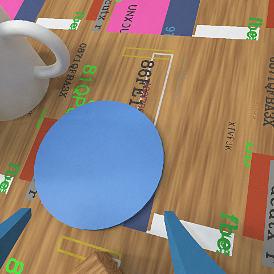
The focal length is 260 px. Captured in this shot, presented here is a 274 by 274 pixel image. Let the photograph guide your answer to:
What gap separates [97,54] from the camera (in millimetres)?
234

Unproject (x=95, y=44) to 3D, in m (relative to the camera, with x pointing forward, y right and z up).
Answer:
(0.239, -0.038, 0.084)

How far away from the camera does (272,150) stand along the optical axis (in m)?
0.174

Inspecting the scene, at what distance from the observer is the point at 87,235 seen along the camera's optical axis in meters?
0.173

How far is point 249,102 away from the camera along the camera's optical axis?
190mm

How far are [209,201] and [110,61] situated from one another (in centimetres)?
13.9

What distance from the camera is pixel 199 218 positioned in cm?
16.5

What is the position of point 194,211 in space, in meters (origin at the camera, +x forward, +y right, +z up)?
(0.167, 0.036, -0.047)

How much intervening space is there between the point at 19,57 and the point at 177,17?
0.137m

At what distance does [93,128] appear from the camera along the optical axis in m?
0.199

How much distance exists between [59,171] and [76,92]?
7.0 centimetres

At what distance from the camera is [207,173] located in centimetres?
17.5

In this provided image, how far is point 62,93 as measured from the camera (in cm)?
22.3

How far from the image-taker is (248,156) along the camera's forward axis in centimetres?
17.5

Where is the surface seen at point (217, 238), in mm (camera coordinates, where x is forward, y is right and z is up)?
(159, 48, -61)
